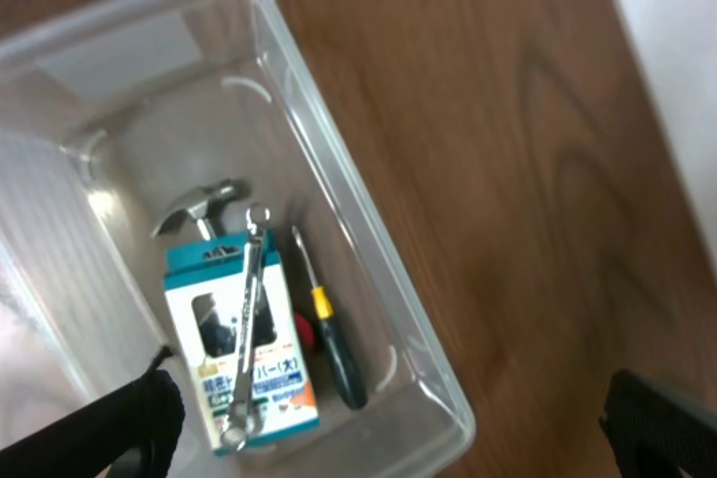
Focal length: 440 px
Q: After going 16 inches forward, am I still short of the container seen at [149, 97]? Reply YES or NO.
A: NO.
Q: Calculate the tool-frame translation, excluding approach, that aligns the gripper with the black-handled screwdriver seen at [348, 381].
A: Left 1.3 inches, then down 6.6 inches.
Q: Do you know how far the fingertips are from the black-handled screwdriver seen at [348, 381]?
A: 10.3 inches.
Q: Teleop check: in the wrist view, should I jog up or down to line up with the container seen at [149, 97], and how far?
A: Up 1.3 inches.
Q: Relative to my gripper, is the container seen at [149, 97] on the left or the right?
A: Left.
